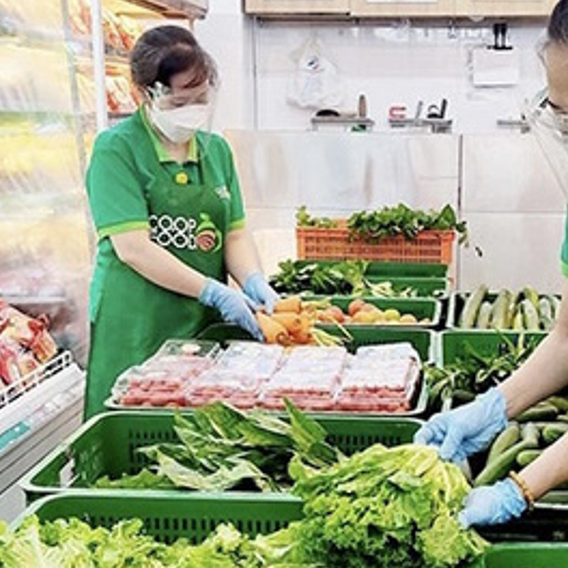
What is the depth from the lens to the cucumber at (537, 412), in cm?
263.3
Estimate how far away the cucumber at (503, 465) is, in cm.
225.2
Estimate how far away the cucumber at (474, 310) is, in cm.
419.5
